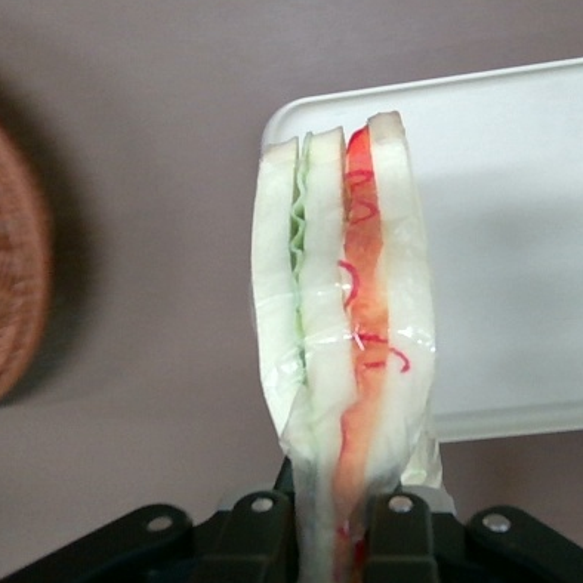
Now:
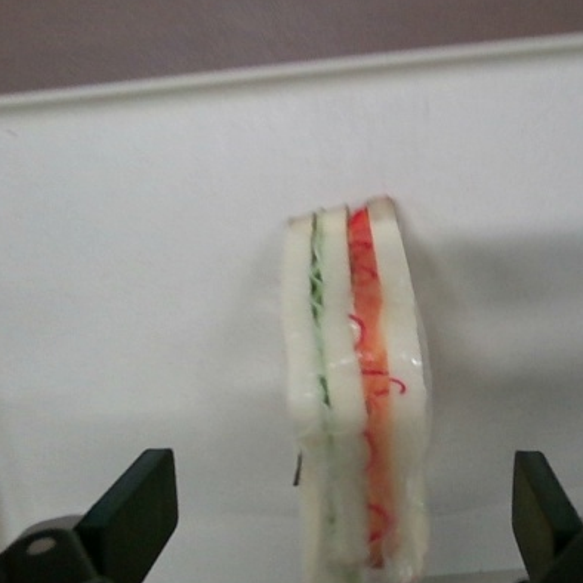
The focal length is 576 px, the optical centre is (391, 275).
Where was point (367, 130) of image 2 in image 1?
[569, 104]
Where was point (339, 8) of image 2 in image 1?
[555, 25]
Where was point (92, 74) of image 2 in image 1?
[393, 73]
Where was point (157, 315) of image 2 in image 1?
[426, 228]
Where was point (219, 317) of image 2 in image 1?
[467, 228]
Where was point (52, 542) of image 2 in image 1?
on the gripper
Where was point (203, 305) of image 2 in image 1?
[457, 221]
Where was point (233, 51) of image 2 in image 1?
[485, 55]
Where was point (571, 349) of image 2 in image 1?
out of view
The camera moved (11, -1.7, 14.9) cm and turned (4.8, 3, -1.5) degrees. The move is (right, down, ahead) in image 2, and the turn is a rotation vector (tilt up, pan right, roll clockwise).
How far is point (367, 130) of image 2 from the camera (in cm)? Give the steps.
Match in image 1: (569, 104)
Lens distortion: small
With the camera's turn undone = (569, 104) rotated by (-4.8, -3, 1.5) degrees = (537, 162)
Shift in x = 537 - 367 = 170 px
Pixels from centre = 537 - 391 = 146 px
Depth = (focal length * move right - pixels from centre * move ahead) / shift = (576 * 11 - 146 * 14.9) / 170 = (6336 - 2175.4) / 170 = 4160.6 / 170 = 24.5 cm
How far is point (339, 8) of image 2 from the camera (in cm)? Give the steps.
Match in image 1: (555, 25)
Lens distortion: small
With the camera's turn undone = (555, 25) rotated by (-4.8, -3, 1.5) degrees = (524, 87)
Shift in x = 524 - 339 = 185 px
Pixels from centre = 524 - 391 = 133 px
Depth = (focal length * move right - pixels from centre * move ahead) / shift = (576 * 11 - 133 * 14.9) / 185 = (6336 - 1981.7) / 185 = 4354.3 / 185 = 23.5 cm
